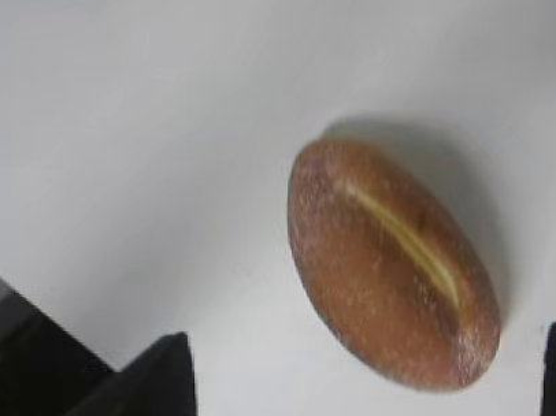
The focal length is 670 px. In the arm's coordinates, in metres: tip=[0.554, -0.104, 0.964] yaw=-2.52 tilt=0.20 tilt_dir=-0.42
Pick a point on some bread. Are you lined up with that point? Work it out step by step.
Bread: pixel (393, 264)
Going straight down, the gripper lands at: (395, 224)
Offset right in the picture: about 0.000 m
Offset up in the picture: about -0.014 m
Picture right, in the arm's axes = (cos(yaw), sin(yaw)) = (cos(-2.52), sin(-2.52)) = (-0.813, -0.582)
Picture up, in the arm's axes = (-sin(yaw), cos(yaw)) = (0.582, -0.813)
Move = offset right * picture right + offset up * picture up = 0.000 * (-0.813, -0.582) + (-0.014) * (0.582, -0.813) = (-0.008, 0.011) m
Goal = tip + move = (0.554, -0.104) + (-0.008, 0.011) = (0.546, -0.093) m
Distance to move = sqrt((-0.008)^2 + 0.011^2) = 0.014 m
Lined up (within 0.02 m)? 0.014 < 0.02, so yes
